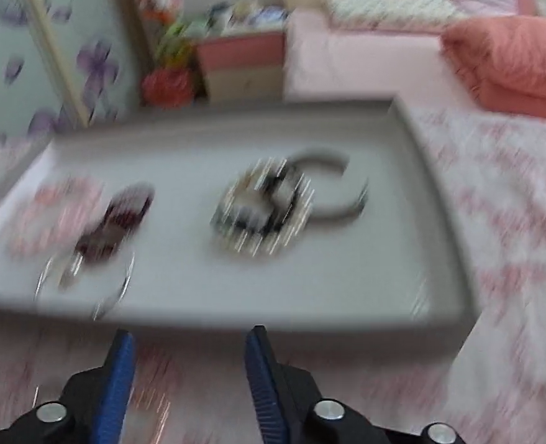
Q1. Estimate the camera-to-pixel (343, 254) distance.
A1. 215 mm

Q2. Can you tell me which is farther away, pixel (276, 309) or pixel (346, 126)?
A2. Pixel (346, 126)

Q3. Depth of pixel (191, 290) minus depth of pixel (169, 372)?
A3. 38 mm

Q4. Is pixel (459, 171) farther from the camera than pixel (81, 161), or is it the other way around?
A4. Pixel (81, 161)

